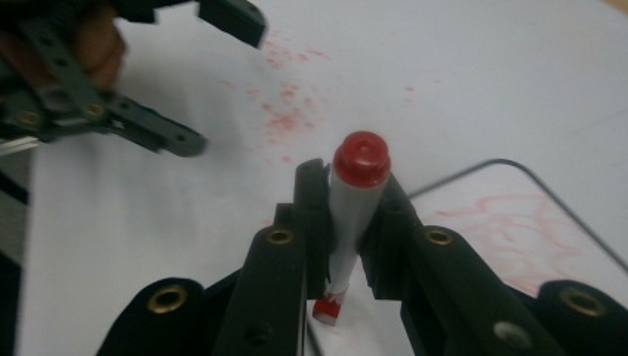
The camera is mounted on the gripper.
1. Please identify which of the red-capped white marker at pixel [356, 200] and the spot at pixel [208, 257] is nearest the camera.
red-capped white marker at pixel [356, 200]
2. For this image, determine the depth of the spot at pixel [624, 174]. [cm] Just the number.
19.8
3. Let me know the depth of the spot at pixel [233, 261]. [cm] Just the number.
17.3
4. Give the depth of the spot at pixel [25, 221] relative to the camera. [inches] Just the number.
7.4
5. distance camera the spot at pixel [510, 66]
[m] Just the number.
0.255
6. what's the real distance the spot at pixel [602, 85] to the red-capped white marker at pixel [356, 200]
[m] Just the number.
0.276
